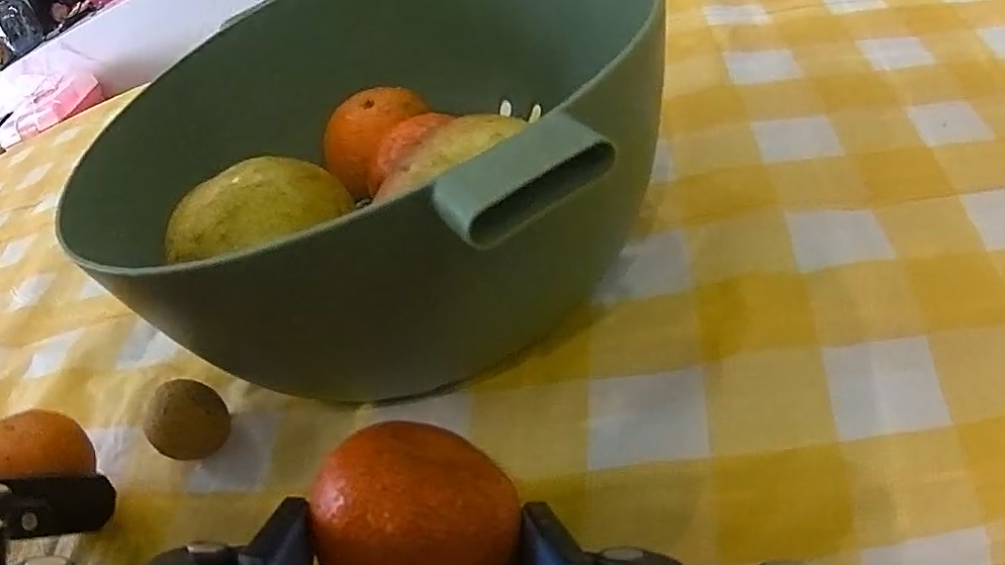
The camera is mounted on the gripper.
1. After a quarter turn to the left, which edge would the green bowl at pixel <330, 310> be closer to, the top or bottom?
bottom
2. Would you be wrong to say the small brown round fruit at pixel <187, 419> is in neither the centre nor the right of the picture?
no
